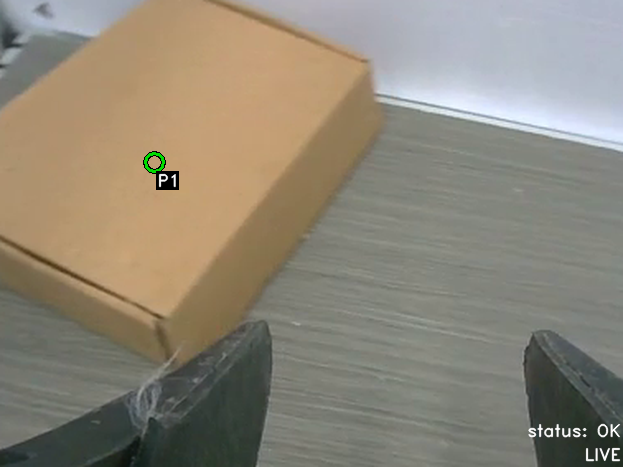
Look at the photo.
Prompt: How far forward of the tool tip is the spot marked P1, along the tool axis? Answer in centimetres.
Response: 22.0 centimetres.

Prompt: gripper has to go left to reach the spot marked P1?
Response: Yes.

